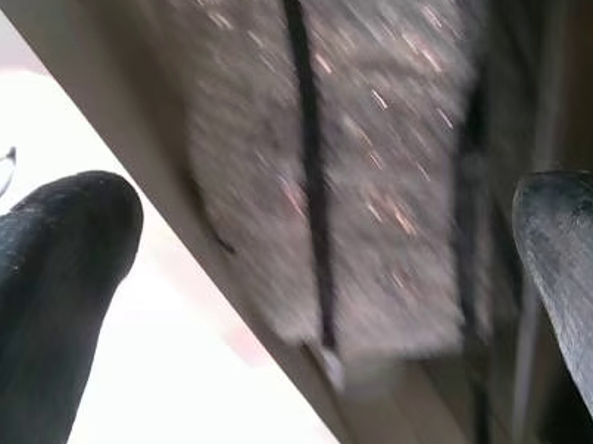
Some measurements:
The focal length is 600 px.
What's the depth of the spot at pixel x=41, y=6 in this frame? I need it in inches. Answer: approximately 7.3 in
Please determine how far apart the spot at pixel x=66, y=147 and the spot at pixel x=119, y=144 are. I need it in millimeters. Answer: approximately 20 mm
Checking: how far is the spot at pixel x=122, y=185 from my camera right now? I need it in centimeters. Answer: approximately 9.8 cm
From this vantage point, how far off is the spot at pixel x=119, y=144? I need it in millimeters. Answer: approximately 225 mm
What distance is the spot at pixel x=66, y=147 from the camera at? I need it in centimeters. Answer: approximately 22.5 cm
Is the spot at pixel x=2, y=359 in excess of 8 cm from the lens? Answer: no
